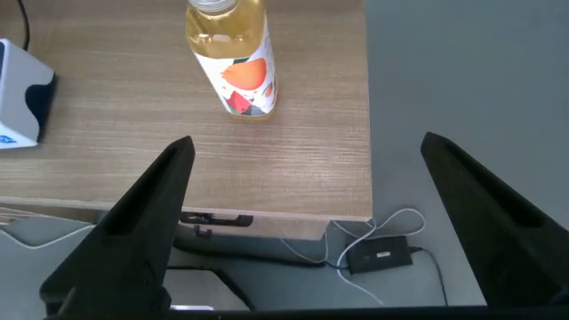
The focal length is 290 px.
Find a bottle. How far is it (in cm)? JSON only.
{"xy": [226, 22], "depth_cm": 21.0}
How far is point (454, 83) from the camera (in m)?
1.149
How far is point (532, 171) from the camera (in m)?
1.030
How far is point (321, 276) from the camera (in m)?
0.961
